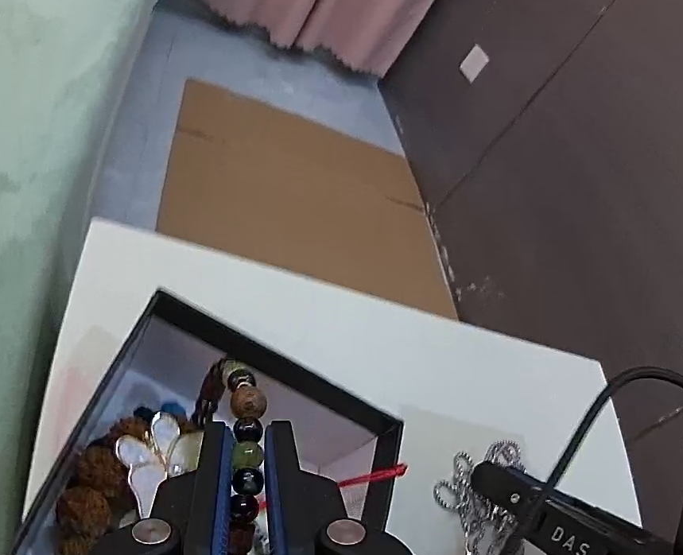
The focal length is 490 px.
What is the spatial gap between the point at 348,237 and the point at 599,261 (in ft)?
1.739

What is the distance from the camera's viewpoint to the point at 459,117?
1249 millimetres

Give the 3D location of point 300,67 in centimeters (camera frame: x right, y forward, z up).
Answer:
(-10.8, 148.5, 68.0)

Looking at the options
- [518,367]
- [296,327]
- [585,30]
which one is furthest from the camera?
[585,30]

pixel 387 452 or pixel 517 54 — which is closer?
pixel 387 452

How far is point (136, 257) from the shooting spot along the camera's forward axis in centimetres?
22.6

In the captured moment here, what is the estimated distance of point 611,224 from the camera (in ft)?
2.613

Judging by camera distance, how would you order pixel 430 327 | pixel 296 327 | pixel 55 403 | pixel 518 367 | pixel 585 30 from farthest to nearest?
pixel 585 30
pixel 518 367
pixel 430 327
pixel 296 327
pixel 55 403

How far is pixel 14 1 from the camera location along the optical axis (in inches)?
12.34

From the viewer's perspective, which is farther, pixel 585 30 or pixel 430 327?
pixel 585 30

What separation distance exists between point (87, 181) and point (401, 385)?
0.234 meters

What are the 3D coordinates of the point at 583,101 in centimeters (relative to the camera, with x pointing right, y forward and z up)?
(51.8, 88.9, 36.5)

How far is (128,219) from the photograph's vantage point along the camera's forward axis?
2.603 feet

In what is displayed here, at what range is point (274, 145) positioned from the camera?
1.141m

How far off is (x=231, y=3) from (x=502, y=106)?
87.2cm

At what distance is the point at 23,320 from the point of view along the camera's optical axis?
7.23 inches

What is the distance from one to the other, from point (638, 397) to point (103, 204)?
37.87 inches

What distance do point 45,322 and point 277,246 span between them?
29.39 inches

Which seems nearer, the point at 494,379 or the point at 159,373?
the point at 159,373

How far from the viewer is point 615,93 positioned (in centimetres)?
81.8

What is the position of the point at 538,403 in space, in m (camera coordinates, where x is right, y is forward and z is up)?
(0.149, 0.333, -0.088)

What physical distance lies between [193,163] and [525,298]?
2.392 feet

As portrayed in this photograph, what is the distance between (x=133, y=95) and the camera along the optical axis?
1.003 m
